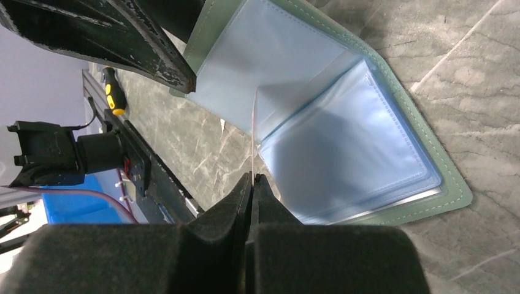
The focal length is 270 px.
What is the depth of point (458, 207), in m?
0.118
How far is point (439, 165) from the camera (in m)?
0.120
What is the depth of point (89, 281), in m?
0.029
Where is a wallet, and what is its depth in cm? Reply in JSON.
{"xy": [360, 165], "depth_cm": 14.0}
